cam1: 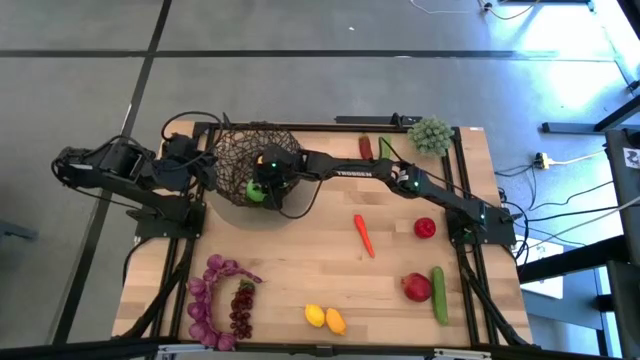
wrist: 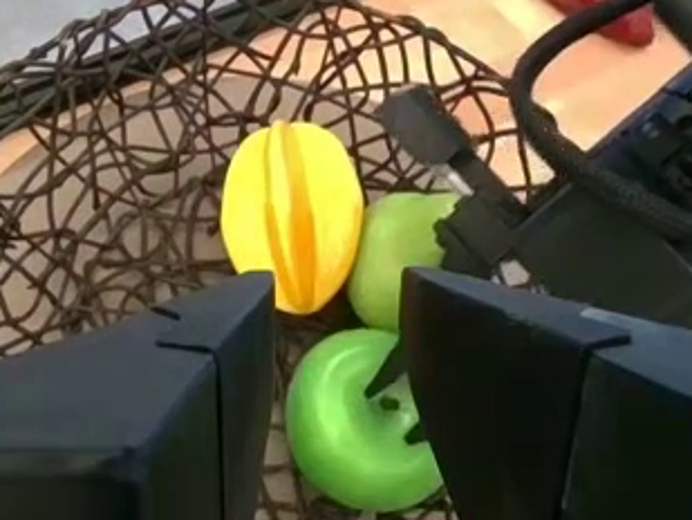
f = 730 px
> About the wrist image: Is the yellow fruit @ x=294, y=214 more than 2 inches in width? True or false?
True
